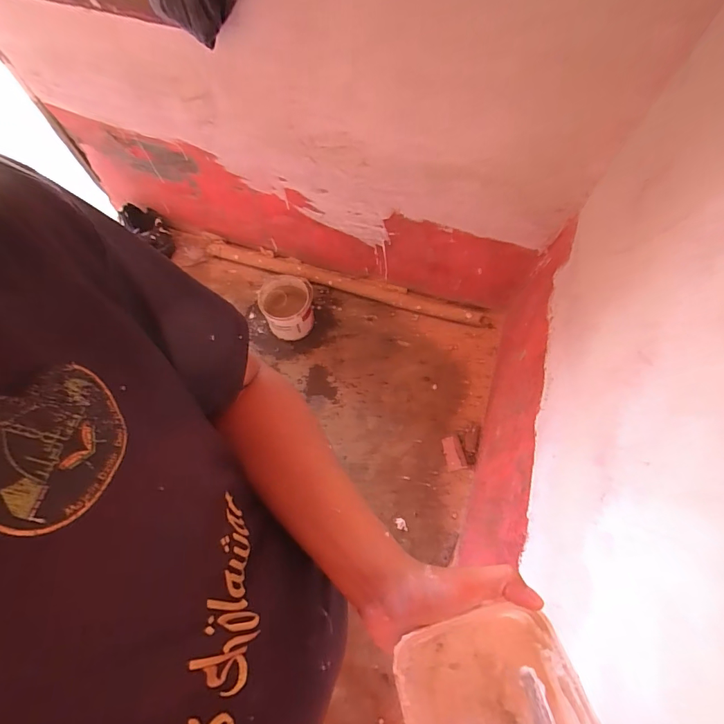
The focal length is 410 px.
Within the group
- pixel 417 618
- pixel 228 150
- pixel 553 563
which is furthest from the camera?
pixel 228 150

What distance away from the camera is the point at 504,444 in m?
1.156

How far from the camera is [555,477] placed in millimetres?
805

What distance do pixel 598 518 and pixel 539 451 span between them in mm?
307

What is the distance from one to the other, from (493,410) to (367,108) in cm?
99.2

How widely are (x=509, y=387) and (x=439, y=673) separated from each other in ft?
3.607

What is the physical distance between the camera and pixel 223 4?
2.808ft

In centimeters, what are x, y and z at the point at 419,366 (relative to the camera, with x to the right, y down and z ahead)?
(22.1, 1.7, 158.7)

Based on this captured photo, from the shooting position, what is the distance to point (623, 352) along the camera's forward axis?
2.201ft

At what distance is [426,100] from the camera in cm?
97.6

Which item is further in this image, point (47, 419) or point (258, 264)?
point (258, 264)

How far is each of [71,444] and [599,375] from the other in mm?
787

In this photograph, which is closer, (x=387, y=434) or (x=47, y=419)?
(x=47, y=419)

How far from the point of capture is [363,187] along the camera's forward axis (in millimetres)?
1270

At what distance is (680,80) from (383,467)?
124.7 cm

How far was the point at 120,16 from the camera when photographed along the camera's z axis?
100.0cm

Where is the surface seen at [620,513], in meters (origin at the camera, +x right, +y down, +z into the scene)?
(0.351, 0.205, 0.556)

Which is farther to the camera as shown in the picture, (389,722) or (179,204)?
(179,204)

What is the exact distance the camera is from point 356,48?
86.2 centimetres

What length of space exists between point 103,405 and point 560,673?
34.5 centimetres

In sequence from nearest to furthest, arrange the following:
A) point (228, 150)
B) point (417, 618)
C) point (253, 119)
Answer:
point (417, 618)
point (253, 119)
point (228, 150)

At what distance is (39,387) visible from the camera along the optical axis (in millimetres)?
161

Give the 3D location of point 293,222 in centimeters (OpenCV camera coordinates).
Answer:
(-25.6, -52.3, 153.7)
